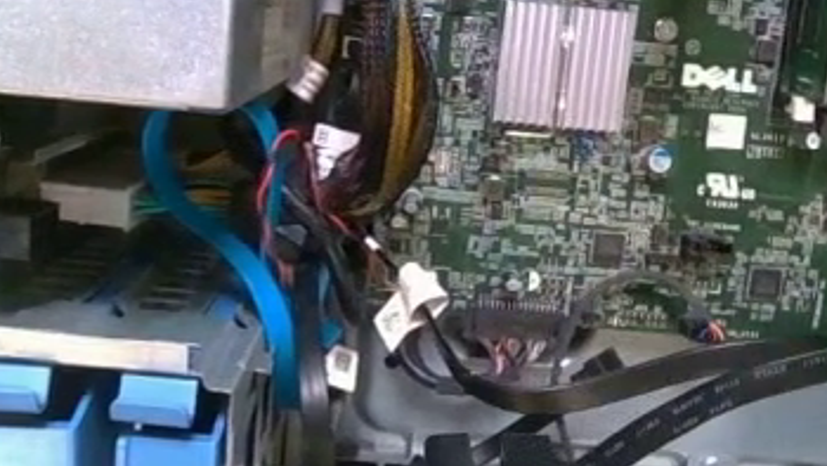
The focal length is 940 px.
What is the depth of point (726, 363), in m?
0.322
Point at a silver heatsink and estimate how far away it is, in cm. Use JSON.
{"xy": [563, 50], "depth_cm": 30.9}
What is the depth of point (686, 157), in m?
0.323
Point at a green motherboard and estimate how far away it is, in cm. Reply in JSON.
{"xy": [773, 150], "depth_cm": 32.2}
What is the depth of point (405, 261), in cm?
33.0
